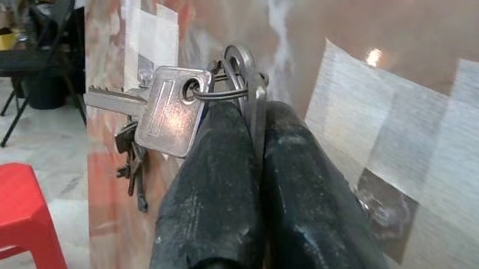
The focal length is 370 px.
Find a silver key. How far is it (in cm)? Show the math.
Location: (166, 130)
Edges: (160, 151), (186, 68)
Apparent size = sqrt((186 - 160)^2 + (151 - 68)^2) = 87 px
Actual size: about 2.6 cm
Distance from the camera = focal length * actual size / apparent size = 370 * 2.6 / 87 = 11.1 cm
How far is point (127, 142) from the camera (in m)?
0.308
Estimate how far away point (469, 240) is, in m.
0.102
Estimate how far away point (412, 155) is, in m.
0.116
